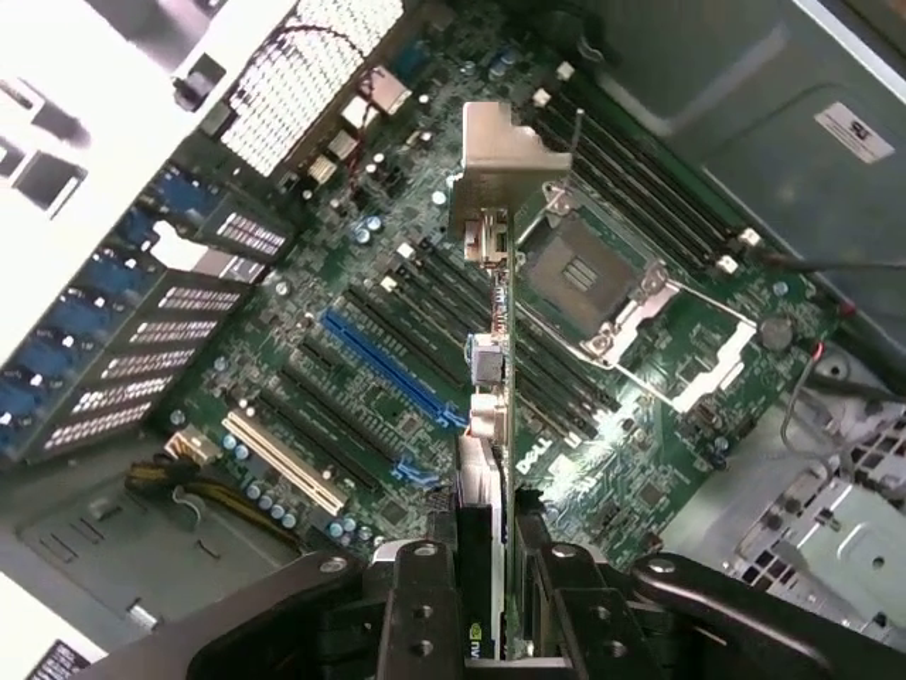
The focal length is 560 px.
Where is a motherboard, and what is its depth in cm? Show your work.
Location: (329, 397)
Opposite edges: (305, 202), (686, 499)
Apparent size = sqrt((686 - 305)^2 + (499 - 202)^2) = 483 px
True size: about 29.2 cm
Depth = focal length * true size / apparent size = 560 * 29.2 / 483 = 33.9 cm
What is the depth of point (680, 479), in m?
0.340
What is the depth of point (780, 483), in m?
0.355
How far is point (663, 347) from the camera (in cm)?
33.6
